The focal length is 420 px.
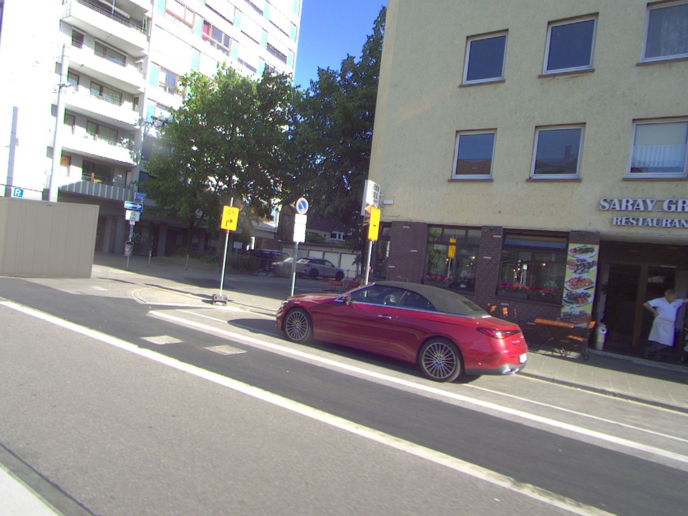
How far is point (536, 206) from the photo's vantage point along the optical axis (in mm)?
11396

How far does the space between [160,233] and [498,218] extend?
3228cm

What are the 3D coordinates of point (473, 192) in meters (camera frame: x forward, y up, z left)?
(12.30, 1.81, -3.70)

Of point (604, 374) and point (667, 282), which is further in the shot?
point (667, 282)

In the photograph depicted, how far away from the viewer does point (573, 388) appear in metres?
7.54

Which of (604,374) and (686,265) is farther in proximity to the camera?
(686,265)

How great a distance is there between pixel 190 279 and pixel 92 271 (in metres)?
4.04

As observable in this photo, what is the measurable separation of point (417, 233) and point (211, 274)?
14.6m

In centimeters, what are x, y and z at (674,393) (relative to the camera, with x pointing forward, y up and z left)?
(777, -238, -603)

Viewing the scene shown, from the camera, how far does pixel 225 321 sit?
9455 millimetres

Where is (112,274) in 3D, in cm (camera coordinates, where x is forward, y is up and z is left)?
(1780, -68, 979)

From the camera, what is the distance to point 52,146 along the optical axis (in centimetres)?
2828

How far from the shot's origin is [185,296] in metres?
12.9

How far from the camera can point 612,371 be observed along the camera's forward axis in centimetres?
898

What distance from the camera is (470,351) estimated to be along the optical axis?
6424mm

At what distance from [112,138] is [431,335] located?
111 ft

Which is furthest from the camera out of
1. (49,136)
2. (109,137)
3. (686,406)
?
(109,137)

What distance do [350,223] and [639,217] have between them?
48.9ft

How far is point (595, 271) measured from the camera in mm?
10624

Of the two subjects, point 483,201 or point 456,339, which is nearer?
point 456,339

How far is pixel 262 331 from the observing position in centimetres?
889

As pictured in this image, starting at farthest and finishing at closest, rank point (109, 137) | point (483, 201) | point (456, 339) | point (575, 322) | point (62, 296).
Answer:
point (109, 137) > point (483, 201) > point (575, 322) > point (62, 296) > point (456, 339)

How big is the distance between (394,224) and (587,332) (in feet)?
19.7
